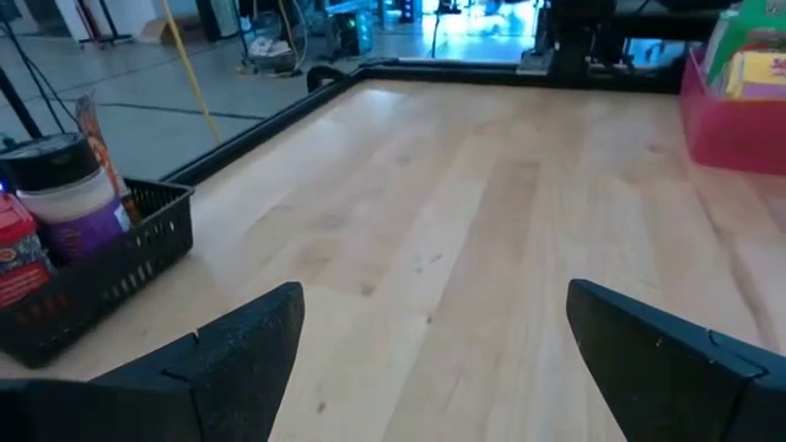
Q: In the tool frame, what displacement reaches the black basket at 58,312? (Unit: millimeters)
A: 212 millimeters left, 74 millimeters down and 105 millimeters forward
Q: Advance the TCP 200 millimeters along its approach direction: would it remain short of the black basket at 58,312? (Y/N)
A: N
